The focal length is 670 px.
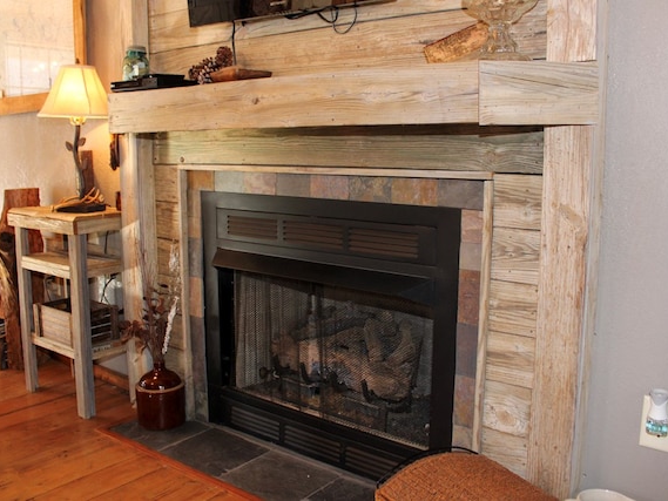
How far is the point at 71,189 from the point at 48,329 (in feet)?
2.48

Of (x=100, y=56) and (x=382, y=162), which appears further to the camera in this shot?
(x=100, y=56)

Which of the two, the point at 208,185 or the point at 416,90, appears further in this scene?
the point at 208,185

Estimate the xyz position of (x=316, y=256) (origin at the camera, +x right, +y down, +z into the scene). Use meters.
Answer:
(-0.06, 0.02, 2.28)

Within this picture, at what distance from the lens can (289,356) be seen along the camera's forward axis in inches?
101

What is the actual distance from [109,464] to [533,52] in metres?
2.01

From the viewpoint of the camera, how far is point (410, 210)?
202 cm

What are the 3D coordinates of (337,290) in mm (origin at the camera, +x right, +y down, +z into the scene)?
(12, 140, 2355)

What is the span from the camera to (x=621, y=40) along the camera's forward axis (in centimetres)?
162

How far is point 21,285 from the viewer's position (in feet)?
10.3

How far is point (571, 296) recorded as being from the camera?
1.69m

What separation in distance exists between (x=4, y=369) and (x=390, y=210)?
97.6 inches

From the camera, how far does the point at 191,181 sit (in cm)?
267

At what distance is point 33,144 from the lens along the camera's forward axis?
3.61m

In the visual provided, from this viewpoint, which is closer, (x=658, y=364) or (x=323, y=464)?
(x=658, y=364)

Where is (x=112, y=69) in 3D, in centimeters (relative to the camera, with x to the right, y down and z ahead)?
(-100, -81, 303)

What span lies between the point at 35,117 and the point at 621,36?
2.99 meters

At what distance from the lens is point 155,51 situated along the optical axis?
2660 mm

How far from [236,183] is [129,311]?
86 cm

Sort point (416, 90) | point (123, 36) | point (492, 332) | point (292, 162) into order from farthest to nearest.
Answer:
1. point (123, 36)
2. point (292, 162)
3. point (492, 332)
4. point (416, 90)

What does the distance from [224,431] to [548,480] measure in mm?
1377

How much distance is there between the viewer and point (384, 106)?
1.65m

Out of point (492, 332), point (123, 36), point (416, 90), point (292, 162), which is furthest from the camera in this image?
point (123, 36)
